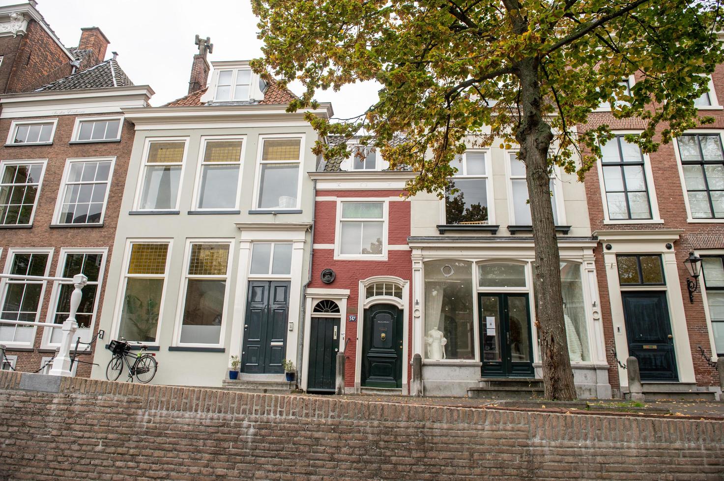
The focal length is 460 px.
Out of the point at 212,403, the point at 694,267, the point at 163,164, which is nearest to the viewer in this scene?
the point at 212,403

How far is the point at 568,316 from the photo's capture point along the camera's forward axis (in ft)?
42.4

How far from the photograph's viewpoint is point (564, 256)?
1299 centimetres

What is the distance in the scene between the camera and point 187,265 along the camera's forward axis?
568 inches

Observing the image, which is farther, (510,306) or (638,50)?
(510,306)

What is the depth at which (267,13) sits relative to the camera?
9.24 m

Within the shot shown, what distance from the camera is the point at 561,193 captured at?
44.4 feet

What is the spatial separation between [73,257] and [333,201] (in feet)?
28.6

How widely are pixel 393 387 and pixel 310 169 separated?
720cm

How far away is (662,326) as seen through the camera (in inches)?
489

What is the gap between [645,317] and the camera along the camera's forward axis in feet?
41.2

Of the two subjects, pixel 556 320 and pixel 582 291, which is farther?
pixel 582 291

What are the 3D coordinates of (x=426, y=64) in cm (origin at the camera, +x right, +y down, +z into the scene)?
(128, -349, 913)

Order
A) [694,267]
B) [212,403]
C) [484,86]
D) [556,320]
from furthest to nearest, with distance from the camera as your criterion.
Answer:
1. [694,267]
2. [484,86]
3. [556,320]
4. [212,403]

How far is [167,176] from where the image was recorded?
15.6 metres

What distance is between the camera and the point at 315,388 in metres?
13.1

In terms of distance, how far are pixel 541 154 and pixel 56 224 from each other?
15.3m

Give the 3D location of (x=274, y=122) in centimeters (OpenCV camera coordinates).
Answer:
(-294, -393, 1538)

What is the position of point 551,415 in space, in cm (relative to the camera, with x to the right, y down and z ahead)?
(206, 190, 500)

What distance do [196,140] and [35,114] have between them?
658cm

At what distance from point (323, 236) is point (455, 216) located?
4075mm

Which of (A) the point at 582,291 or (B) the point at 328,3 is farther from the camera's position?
(A) the point at 582,291

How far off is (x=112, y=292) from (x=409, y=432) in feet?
40.8
